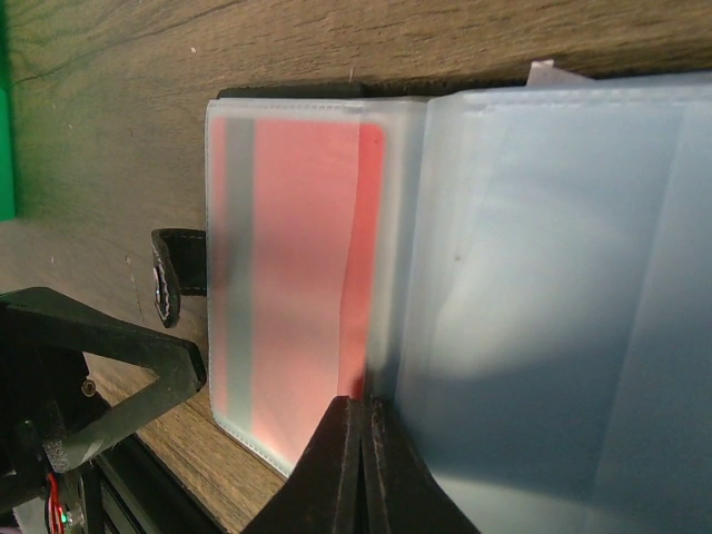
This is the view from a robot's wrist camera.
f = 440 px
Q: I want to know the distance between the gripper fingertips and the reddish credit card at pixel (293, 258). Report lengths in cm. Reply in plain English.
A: 4.0 centimetres away.
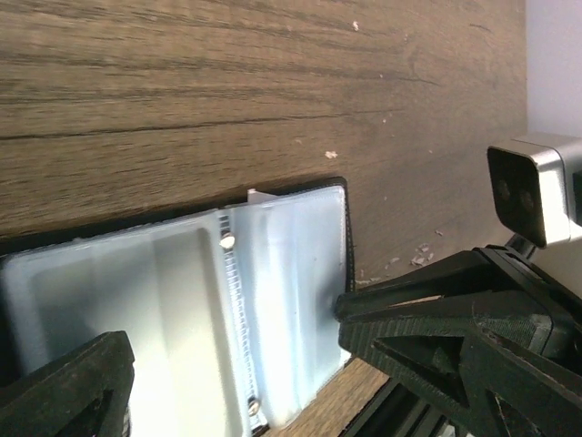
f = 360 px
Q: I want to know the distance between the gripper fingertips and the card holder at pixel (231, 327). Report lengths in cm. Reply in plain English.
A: 4.7 centimetres away.
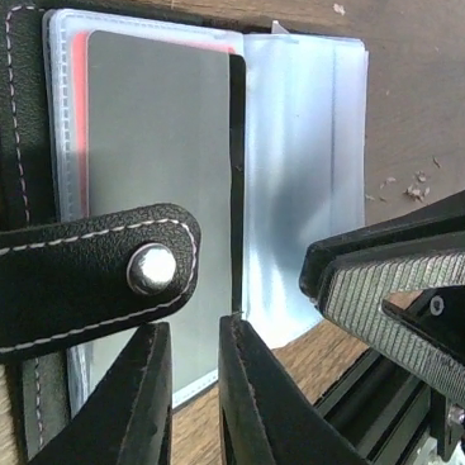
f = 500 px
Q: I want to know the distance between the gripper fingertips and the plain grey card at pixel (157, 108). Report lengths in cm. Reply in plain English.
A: 5.3 centimetres away.
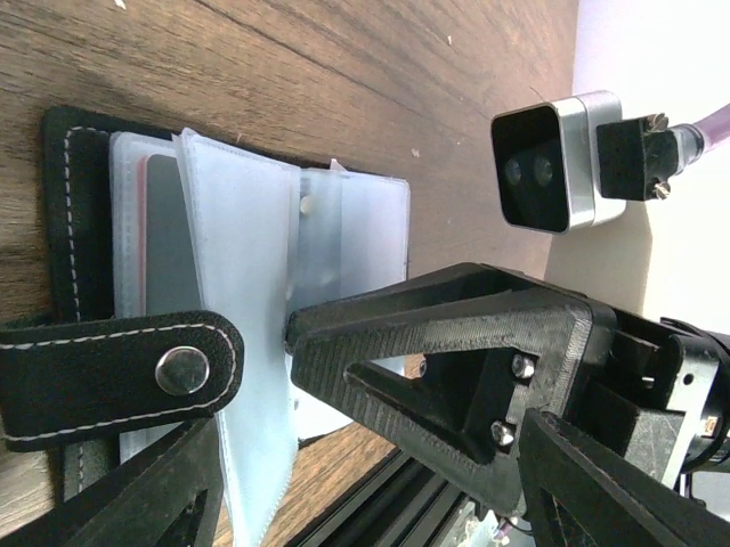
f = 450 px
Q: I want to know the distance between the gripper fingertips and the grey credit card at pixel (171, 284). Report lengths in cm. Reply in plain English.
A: 5.9 centimetres away.
